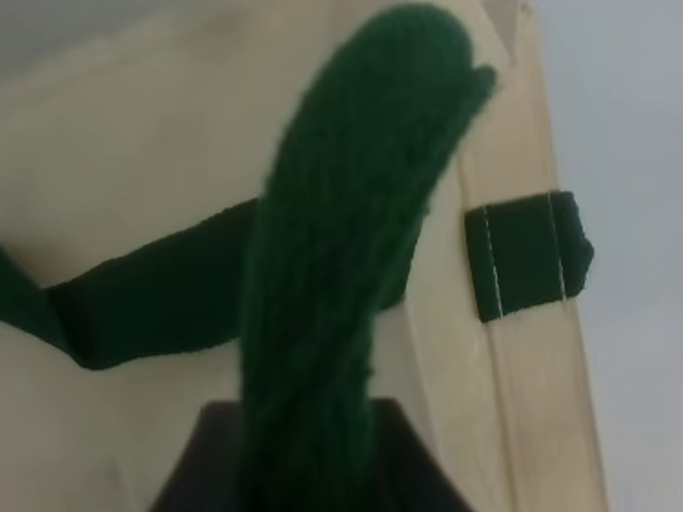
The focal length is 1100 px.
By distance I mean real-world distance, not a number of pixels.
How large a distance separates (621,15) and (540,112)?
66 millimetres

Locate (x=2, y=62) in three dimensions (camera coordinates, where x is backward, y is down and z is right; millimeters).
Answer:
(-462, -82, -144)

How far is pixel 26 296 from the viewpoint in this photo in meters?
0.421

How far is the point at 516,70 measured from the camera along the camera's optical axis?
0.489 m

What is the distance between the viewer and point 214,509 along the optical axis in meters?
0.096

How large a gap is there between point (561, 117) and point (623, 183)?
0.039m

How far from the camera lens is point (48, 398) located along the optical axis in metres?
0.428

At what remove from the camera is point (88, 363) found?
42.2cm

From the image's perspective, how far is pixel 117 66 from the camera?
17.54 inches

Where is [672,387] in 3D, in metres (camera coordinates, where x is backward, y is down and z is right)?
(-0.483, 0.055, 0.139)

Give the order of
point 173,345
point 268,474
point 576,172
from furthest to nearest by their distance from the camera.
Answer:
point 576,172
point 173,345
point 268,474

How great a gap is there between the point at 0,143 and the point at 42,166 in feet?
0.074

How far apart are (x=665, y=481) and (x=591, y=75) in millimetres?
178

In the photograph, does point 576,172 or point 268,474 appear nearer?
point 268,474

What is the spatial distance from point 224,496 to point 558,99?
42.6cm

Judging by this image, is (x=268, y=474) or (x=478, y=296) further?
(x=478, y=296)

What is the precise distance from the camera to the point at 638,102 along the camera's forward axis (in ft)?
1.662

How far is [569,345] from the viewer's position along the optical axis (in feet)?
1.545

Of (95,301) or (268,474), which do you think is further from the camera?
(95,301)

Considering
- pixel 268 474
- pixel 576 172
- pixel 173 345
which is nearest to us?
pixel 268 474

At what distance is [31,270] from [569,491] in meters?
0.233

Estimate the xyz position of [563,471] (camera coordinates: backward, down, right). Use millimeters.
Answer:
(-460, 87, 89)

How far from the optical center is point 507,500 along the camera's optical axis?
1.462ft
